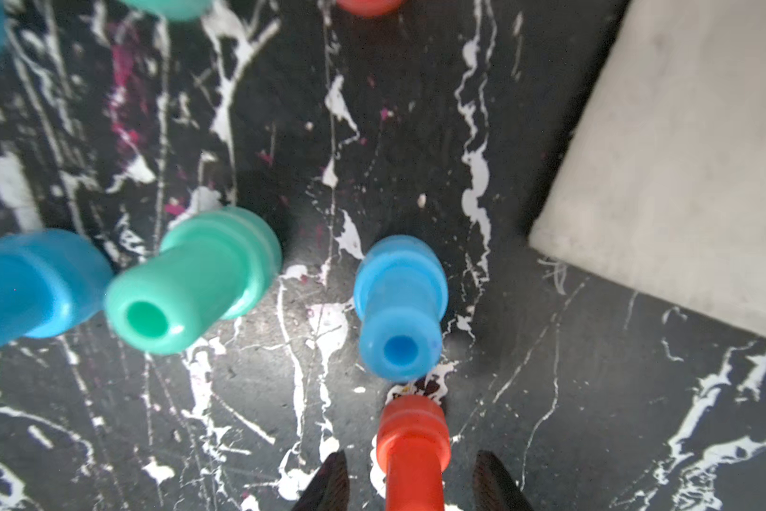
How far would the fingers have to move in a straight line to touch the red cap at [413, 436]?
1.2 centimetres.
